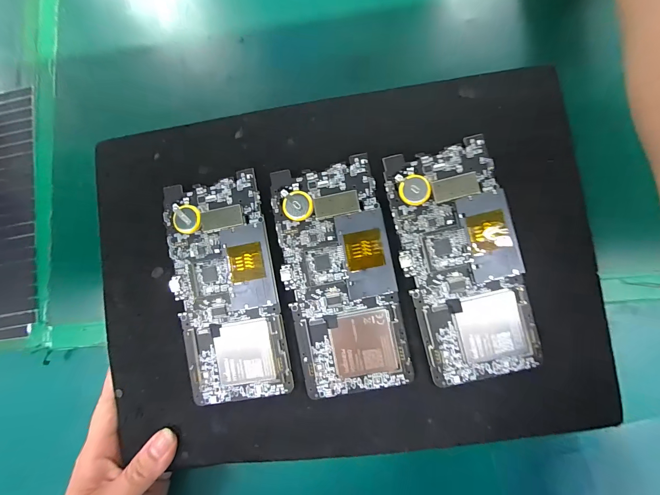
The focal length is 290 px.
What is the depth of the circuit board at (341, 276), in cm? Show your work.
Endpoints: (315, 170), (362, 391)
Physical span ≈ 15.2 cm
Span in pixels = sqrt((362 - 315)^2 + (391 - 170)^2) = 226 px
Distance = focal length * physical span / span in pixels = 290 * 15.2 / 226 = 19.5 cm
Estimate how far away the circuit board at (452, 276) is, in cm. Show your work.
Endpoints: (433, 154), (490, 377)
Physical span ≈ 15.2 cm
Span in pixels = sqrt((490 - 433)^2 + (377 - 154)^2) = 230 px
Distance = focal length * physical span / span in pixels = 290 * 15.2 / 230 = 19.2 cm
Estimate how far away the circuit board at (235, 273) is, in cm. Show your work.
Endpoints: (204, 185), (243, 400)
Physical span ≈ 15.1 cm
Span in pixels = sqrt((243 - 204)^2 + (400 - 185)^2) = 219 px
Distance = focal length * physical span / span in pixels = 290 * 15.1 / 219 = 20.0 cm
